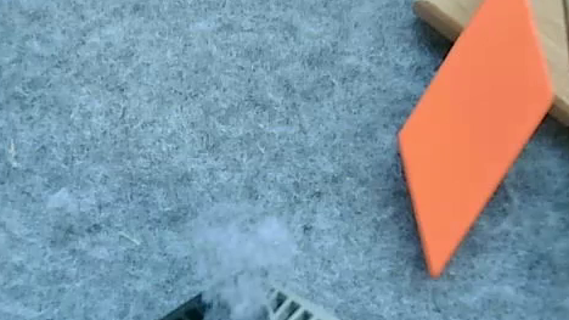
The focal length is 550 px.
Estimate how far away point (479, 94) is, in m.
0.12
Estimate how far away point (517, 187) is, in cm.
12.8
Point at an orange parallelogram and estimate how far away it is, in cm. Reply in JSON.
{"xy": [478, 119], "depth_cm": 11.6}
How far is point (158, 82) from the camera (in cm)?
13.8
